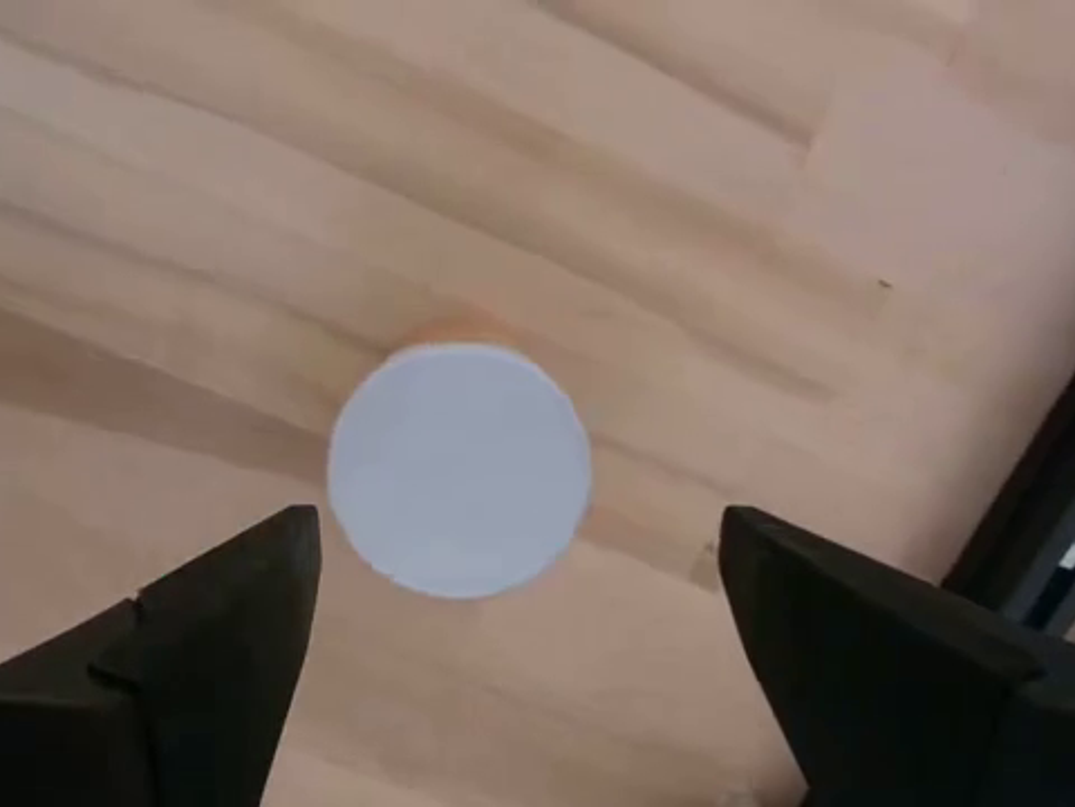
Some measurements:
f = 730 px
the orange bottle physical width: 4.5 cm.
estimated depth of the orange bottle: 12.5 cm.
